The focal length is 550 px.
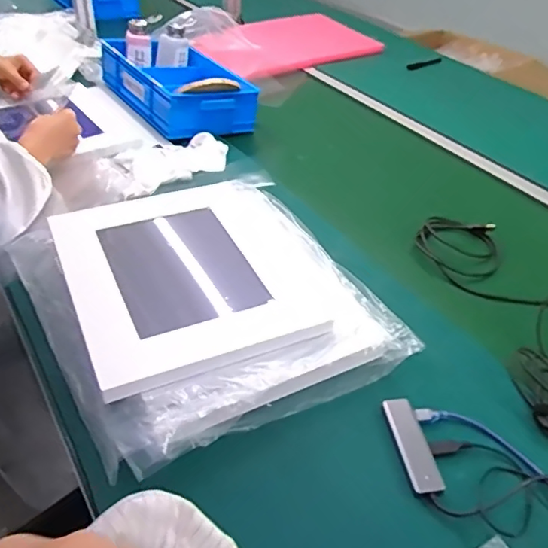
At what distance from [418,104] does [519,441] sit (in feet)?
3.853

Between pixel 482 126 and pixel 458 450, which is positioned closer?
pixel 458 450

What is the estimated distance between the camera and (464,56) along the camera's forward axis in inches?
86.05

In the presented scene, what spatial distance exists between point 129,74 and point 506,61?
1.555 m

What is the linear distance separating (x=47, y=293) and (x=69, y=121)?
40.3cm

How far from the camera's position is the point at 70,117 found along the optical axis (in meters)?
0.952

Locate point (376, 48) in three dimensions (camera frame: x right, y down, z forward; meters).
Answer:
(0.295, -0.648, 1.588)

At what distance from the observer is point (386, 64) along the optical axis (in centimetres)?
155.7

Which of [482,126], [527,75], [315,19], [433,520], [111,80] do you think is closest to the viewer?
[433,520]

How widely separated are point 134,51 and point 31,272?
779 millimetres

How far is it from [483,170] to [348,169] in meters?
0.274

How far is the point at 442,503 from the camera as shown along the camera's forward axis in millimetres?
498

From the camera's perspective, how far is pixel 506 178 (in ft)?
3.356

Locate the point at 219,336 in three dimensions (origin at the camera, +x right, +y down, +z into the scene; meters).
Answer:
(-0.057, 0.066, 0.578)

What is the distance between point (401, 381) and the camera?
1.958ft

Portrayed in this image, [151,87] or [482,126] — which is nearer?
[151,87]

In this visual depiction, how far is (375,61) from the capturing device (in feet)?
5.173

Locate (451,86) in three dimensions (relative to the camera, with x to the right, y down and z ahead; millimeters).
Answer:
(479, -508, 1495)

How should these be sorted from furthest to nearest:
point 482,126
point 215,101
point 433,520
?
point 482,126 > point 215,101 > point 433,520

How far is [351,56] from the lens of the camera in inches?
62.77

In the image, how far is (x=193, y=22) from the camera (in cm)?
132.5

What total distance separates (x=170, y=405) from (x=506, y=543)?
1.043 ft

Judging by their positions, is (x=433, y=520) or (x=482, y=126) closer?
(x=433, y=520)
